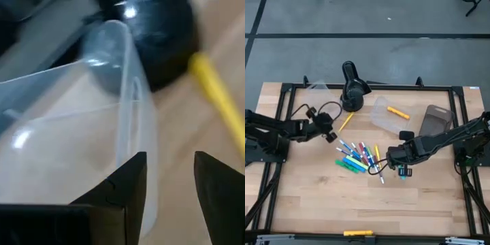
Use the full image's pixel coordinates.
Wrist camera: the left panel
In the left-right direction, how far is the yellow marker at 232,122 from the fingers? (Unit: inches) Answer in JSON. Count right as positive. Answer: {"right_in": 2.1}
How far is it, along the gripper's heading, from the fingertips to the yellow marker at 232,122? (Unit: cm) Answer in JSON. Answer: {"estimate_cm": 5.4}
